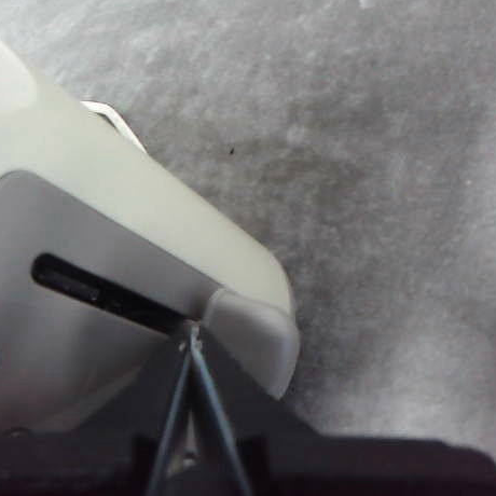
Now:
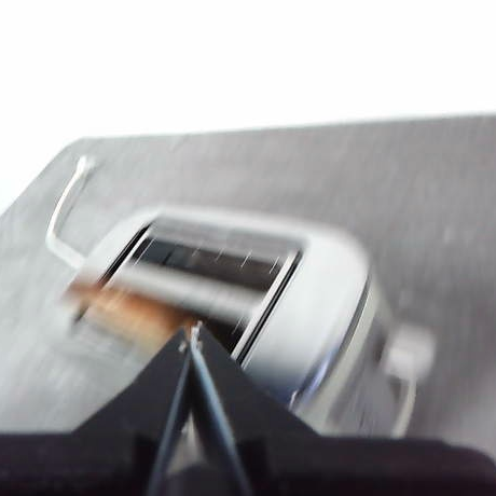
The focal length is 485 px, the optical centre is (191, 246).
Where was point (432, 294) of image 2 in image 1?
[328, 103]
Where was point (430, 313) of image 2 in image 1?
[324, 137]
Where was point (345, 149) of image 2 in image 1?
out of view
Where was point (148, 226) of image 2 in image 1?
out of view
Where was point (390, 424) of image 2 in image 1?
hidden
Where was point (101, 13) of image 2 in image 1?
out of view
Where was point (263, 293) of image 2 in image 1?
out of view
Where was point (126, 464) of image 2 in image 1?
on the gripper
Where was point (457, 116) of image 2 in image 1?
out of view
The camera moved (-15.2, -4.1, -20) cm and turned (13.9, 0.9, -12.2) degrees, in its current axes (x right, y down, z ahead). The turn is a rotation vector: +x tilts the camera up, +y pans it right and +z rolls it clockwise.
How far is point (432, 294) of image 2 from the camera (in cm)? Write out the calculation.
Match in image 1: (328, 103)
Lens distortion: small
Corrected for the turn = (328, 103) rotated by (-13.9, -0.9, 12.2) degrees = (329, 254)
Shift in x = 329 - 432 = -103 px
Pixels from centre = 329 - 191 = 138 px
Depth = (focal length · move right - pixels from centre · move ahead) / shift = (485 · (-15.2) - 138 · (-20)) / (-103) = (-7372 - (-2760)) / (-103) = -4612 / (-103) = 44.8 cm
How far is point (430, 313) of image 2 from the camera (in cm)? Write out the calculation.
Match in image 1: (324, 137)
Lens distortion: small
Corrected for the turn = (324, 137) rotated by (-13.9, -0.9, 12.2) degrees = (321, 285)
Shift in x = 321 - 430 = -109 px
Pixels from centre = 321 - 191 = 130 px
Depth = (focal length · move right - pixels from centre · move ahead) / shift = (485 · (-15.2) - 130 · (-20)) / (-109) = (-7372 - (-2600)) / (-109) = -4772 / (-109) = 43.8 cm
